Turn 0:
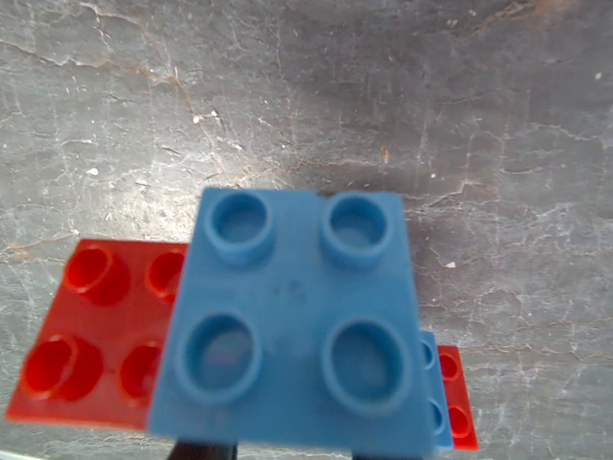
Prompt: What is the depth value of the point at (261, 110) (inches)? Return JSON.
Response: {"value_in": 5.5}

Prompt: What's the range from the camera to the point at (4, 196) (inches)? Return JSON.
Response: {"value_in": 6.1}

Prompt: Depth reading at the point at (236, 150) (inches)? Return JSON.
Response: {"value_in": 5.8}

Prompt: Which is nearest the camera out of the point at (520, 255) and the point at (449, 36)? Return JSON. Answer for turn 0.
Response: {"value": "point at (449, 36)"}

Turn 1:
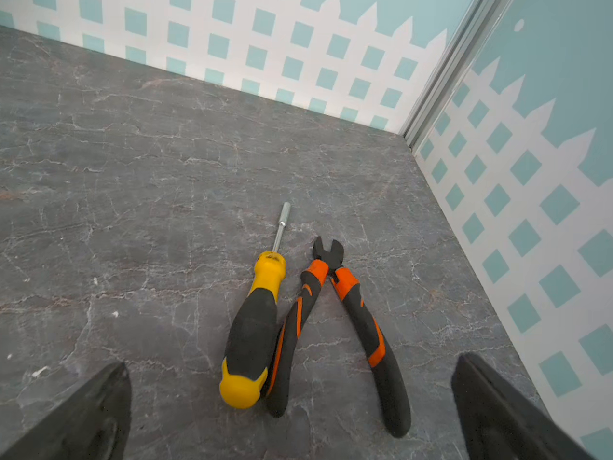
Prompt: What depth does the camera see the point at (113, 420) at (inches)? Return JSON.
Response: {"value_in": 3.3}

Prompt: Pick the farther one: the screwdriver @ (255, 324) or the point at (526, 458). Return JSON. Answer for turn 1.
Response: {"value": "screwdriver @ (255, 324)"}

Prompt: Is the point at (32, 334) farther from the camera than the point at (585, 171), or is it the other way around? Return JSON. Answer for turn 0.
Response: {"value": "point at (32, 334)"}

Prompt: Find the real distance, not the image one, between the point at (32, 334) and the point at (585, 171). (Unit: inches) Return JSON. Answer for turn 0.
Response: {"value_in": 12.1}

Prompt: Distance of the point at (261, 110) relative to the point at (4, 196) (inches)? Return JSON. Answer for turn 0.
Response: {"value_in": 5.4}

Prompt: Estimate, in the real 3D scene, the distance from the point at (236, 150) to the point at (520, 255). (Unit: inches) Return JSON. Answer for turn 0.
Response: {"value_in": 5.9}

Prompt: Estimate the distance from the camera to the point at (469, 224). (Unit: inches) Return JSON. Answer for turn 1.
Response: {"value_in": 19.1}

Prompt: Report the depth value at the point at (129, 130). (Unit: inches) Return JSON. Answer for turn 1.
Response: {"value_in": 13.7}

